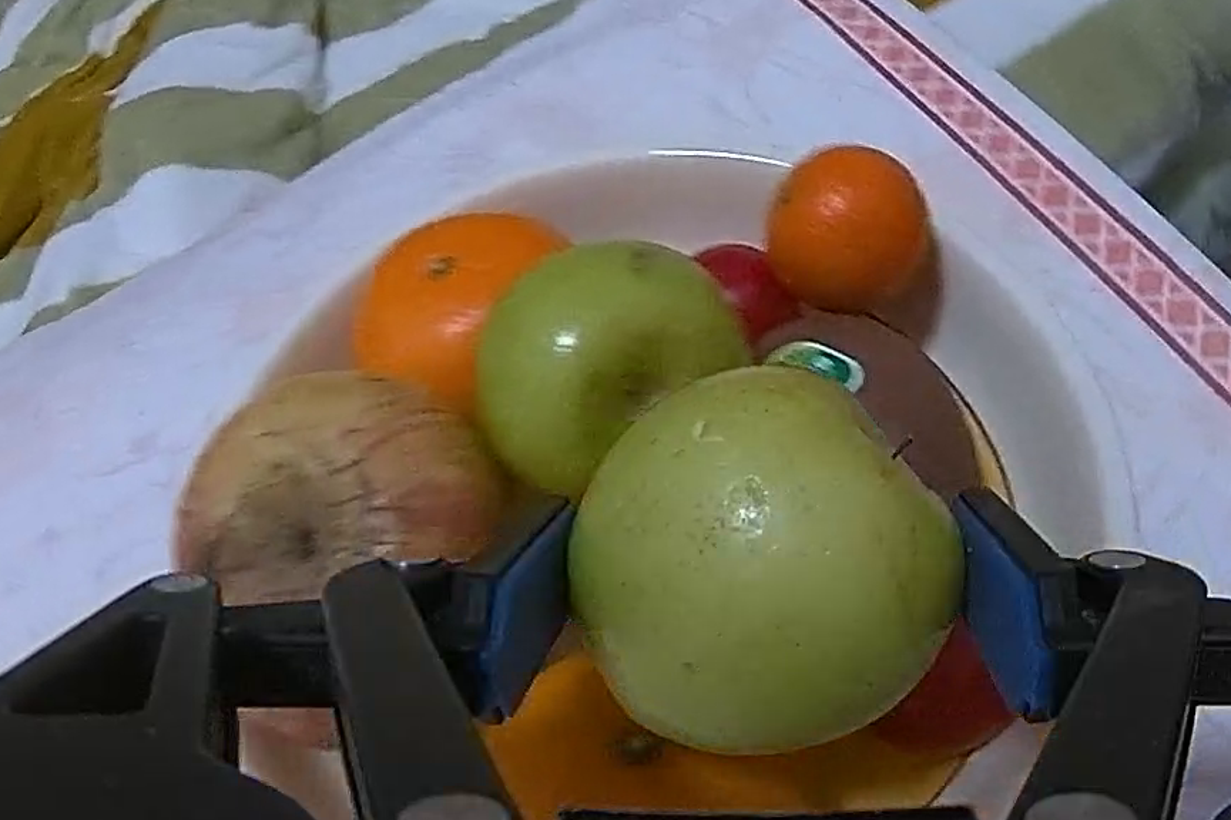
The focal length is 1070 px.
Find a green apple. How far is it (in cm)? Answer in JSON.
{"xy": [765, 577], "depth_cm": 12.1}
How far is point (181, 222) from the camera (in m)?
0.52
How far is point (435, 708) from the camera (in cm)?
7.8
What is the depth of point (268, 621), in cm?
9.9
